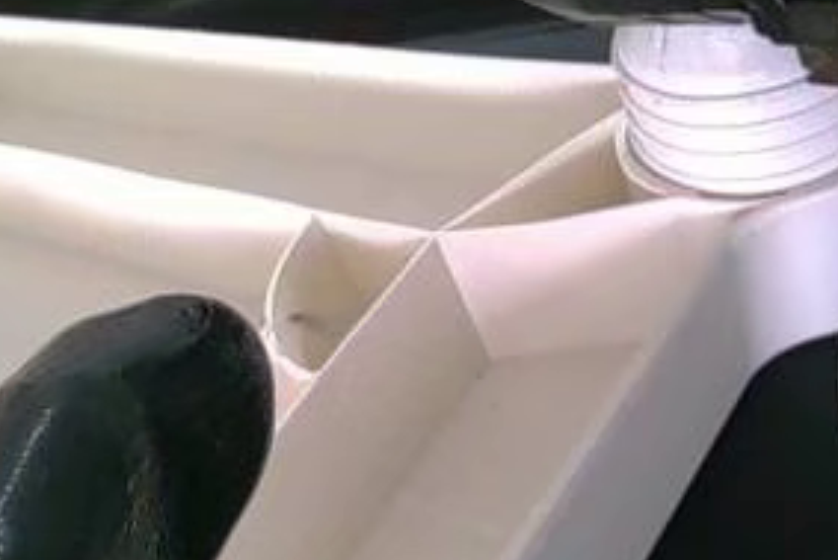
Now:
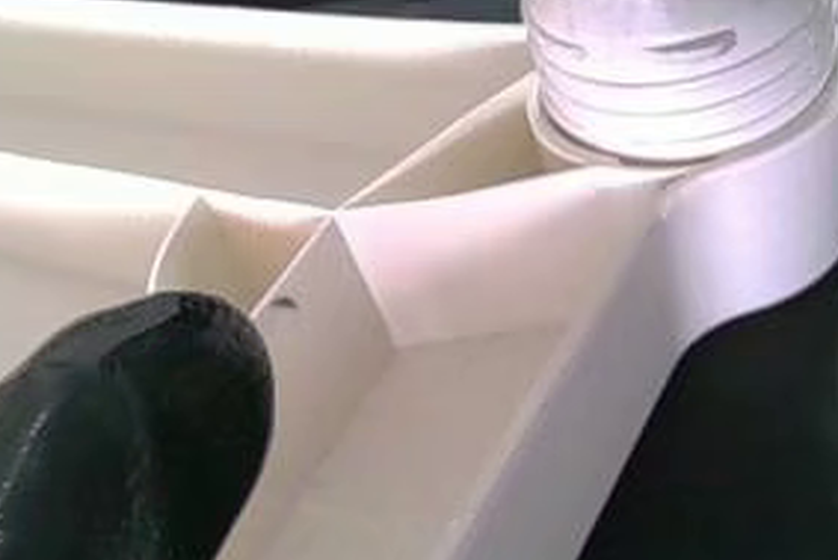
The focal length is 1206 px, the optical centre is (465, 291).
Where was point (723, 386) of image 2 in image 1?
[790, 404]
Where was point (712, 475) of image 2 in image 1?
[775, 482]
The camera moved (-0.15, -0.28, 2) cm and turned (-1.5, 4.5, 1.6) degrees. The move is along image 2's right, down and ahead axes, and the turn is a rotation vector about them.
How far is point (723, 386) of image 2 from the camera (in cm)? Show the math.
Match in image 1: (790, 404)
Lens distortion: small
Without the rotation = (790, 404) rotated by (1.5, -4.5, -1.6) degrees = (692, 363)
Shift in x = 692 − 723 = -31 px
Pixels from centre = 692 − 465 = 227 px
Depth = (focal length × move right − pixels from centre × move ahead) / shift = (1206 × (-0.15) − 227 × 2) / (-31) = (-180.9 − 454) / (-31) = -634.9 / (-31) = 20.5 cm
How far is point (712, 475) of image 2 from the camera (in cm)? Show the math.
Match in image 1: (775, 482)
Lens distortion: small
Without the rotation = (775, 482) rotated by (1.5, -4.5, -1.6) degrees = (680, 440)
Shift in y = 440 − 475 = -35 px
Pixels from centre = 440 − 291 = 149 px
Depth = (focal length × move down − pixels from centre × move ahead) / shift = (1206 × (-0.28) − 149 × 2) / (-35) = (-337.68 − 298) / (-35) = -635.68 / (-35) = 18.2 cm
